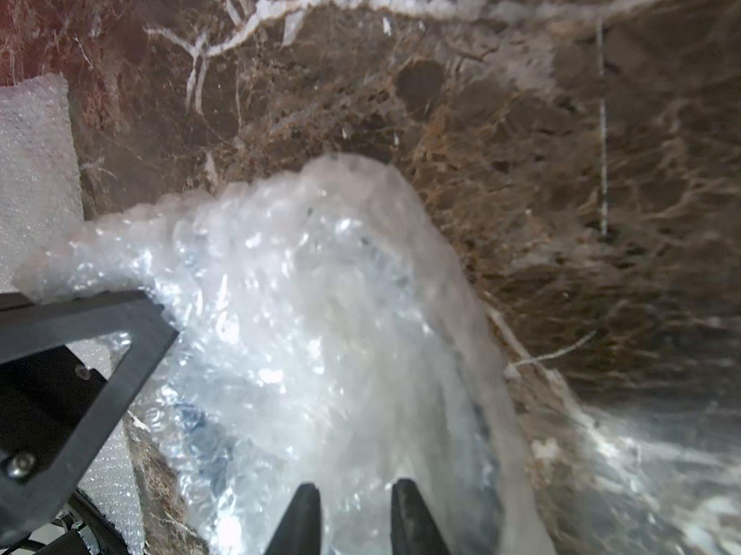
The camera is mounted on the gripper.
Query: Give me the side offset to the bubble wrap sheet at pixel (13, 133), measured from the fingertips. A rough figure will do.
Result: 29 centimeters left.
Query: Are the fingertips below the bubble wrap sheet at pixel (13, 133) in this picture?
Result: Yes.
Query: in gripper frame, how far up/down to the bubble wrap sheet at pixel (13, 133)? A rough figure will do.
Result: 7 centimeters up.
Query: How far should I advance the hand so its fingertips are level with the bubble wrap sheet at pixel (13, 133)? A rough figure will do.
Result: 26 centimeters.
